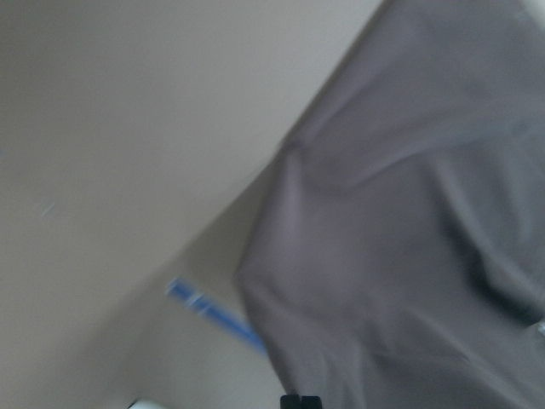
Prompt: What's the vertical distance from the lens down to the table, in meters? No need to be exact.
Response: 0.31 m

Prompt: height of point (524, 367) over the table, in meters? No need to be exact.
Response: 0.04 m

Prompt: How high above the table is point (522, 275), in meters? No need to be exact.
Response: 0.02 m

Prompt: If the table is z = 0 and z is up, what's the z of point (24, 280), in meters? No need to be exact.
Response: 0.00 m

